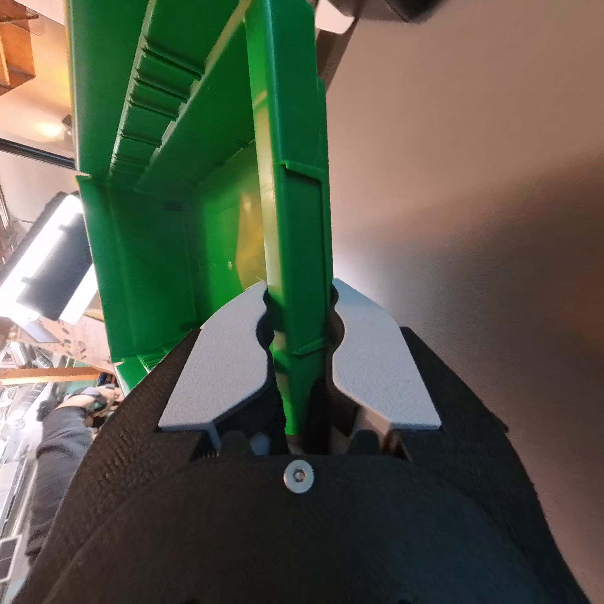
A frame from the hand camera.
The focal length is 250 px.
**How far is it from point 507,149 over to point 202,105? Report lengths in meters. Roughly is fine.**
They're about 0.21 m apart.

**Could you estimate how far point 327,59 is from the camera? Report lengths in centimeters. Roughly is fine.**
Approximately 41 cm.

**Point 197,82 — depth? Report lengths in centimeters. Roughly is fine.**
Maybe 14 cm.

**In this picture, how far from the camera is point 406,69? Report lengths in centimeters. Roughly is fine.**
Approximately 27 cm.

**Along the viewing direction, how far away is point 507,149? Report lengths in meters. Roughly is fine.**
I'd estimate 0.18 m.

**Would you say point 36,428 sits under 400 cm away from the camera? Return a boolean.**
False

